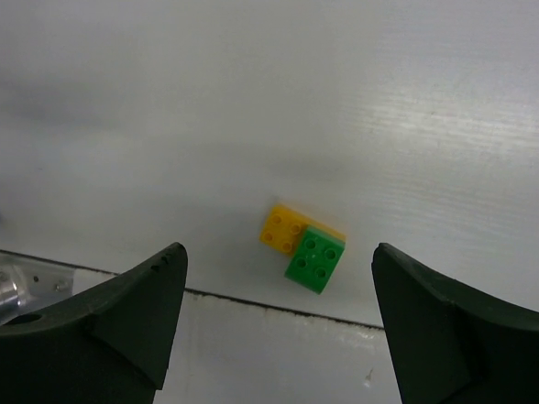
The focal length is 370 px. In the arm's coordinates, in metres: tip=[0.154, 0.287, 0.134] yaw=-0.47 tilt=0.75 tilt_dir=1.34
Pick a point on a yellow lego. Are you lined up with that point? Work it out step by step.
Yellow lego: pixel (286, 224)
Going straight down, the gripper lands at: (319, 201)
Gap right in the image ≈ -0.024 m
Gap up in the image ≈ -0.018 m
Image right, in the arm's axes = (cos(yaw), sin(yaw)) = (cos(-0.47), sin(-0.47)) = (0.892, -0.453)
Image up, in the arm's axes = (-sin(yaw), cos(yaw)) = (0.453, 0.892)
Move = gap right · image right + gap up · image up = -0.024 · (0.892, -0.453) + (-0.018) · (0.453, 0.892) = (-0.030, -0.005) m
Goal = tip + move = (0.154, 0.287) + (-0.030, -0.005) = (0.124, 0.282) m
Length of the move = √((-0.030)² + (-0.005)²) = 0.030 m
Lined up (within 0.02 m)? 0.030 ≥ 0.02, so no
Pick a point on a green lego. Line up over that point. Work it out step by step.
Green lego: pixel (319, 252)
Going straight down, the gripper lands at: (319, 201)
Gap right in the image ≈ 0.004 m
Gap up in the image ≈ -0.034 m
Image right, in the arm's axes = (cos(yaw), sin(yaw)) = (cos(-0.47), sin(-0.47)) = (0.892, -0.453)
Image up, in the arm's axes = (-sin(yaw), cos(yaw)) = (0.453, 0.892)
Move = gap right · image right + gap up · image up = 0.004 · (0.892, -0.453) + (-0.034) · (0.453, 0.892) = (-0.012, -0.032) m
Goal = tip + move = (0.154, 0.287) + (-0.012, -0.032) = (0.142, 0.255) m
Length of the move = √((-0.012)² + (-0.032)²) = 0.034 m
Lined up before the move (within 0.02 m)? 0.034 ≥ 0.02, so no
